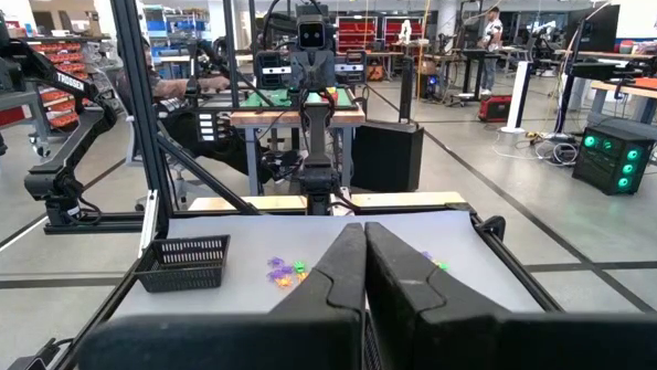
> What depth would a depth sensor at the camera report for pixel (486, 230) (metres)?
Approximately 0.77 meters.
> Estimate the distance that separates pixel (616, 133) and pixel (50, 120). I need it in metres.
Approximately 5.35 meters.
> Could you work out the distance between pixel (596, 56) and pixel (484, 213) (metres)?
Approximately 2.15 meters.
